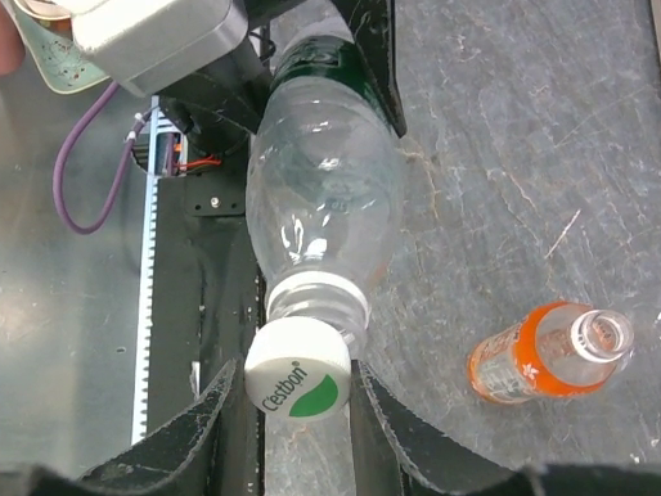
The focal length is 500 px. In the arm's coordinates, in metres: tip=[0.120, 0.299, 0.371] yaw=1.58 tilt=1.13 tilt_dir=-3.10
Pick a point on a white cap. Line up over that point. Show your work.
White cap: pixel (297, 369)
Where the gripper would land: (300, 374)
Error right in the image ~ 0.001 m
Error up in the image ~ -0.001 m
Image right, in the arm's axes = (cos(yaw), sin(yaw)) = (cos(1.58), sin(1.58)) = (-0.009, 1.000)
Image up, in the arm's axes = (-sin(yaw), cos(yaw)) = (-1.000, -0.009)
Move = error right * image right + error up * image up = 0.001 * (-0.009, 1.000) + (-0.001) * (-1.000, -0.009) = (0.001, 0.001) m
New position = tip + move = (0.120, 0.299) + (0.001, 0.001) = (0.121, 0.300) m
Distance to move = sqrt(0.001**2 + 0.001**2) = 0.001 m
Lined up before moving (within 0.02 m)? 0.001 < 0.02, so yes
